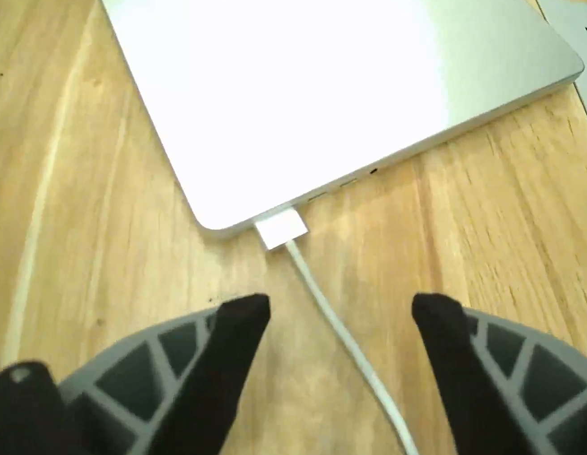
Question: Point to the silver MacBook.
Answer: (300, 24)

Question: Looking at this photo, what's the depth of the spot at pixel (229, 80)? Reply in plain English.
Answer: About 187 millimeters from the camera.

